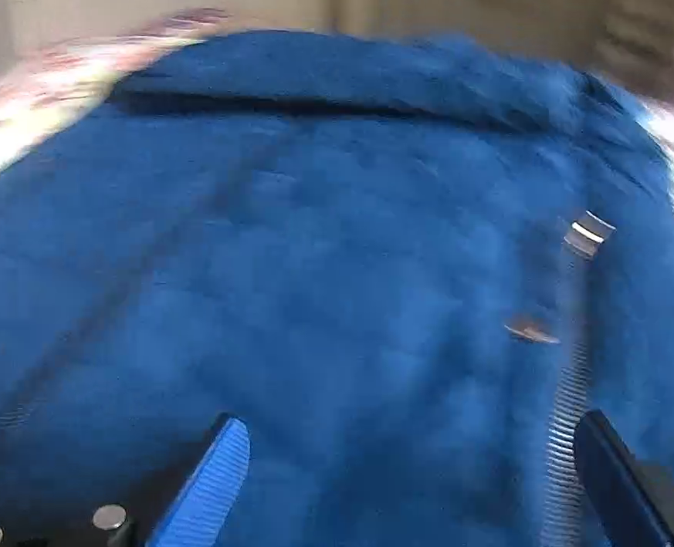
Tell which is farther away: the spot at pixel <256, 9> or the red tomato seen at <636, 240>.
No red tomato visible

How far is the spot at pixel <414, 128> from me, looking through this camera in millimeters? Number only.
305

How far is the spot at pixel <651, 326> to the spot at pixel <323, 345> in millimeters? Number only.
128

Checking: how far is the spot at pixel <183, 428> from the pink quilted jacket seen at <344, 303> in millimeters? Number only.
Not in this picture

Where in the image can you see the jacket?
<660, 340>

